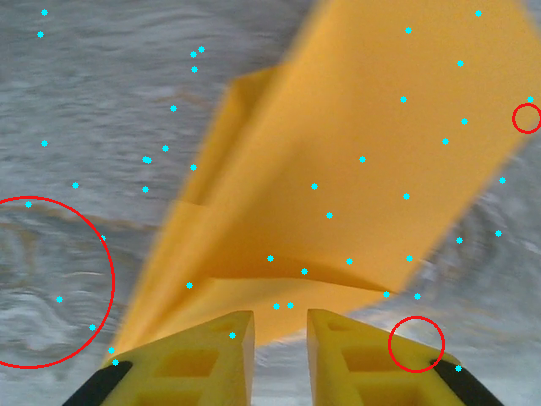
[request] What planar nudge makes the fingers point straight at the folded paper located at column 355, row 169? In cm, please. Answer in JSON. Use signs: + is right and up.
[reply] {"right_cm": 3, "up_cm": 3}
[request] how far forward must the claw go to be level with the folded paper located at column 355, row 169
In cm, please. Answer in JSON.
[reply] {"answer_cm": 5}
